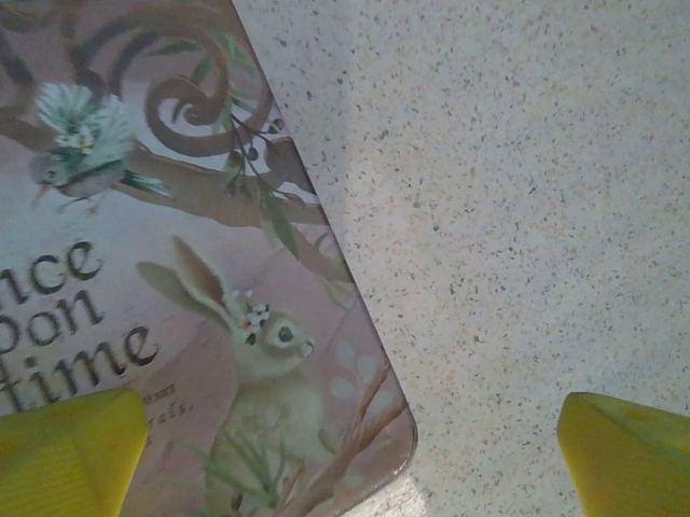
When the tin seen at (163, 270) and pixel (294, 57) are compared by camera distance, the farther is pixel (294, 57).
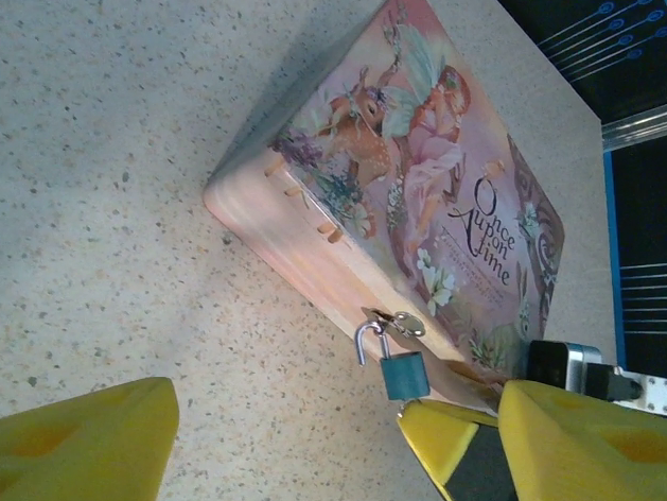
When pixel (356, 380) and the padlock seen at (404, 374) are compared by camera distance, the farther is pixel (356, 380).
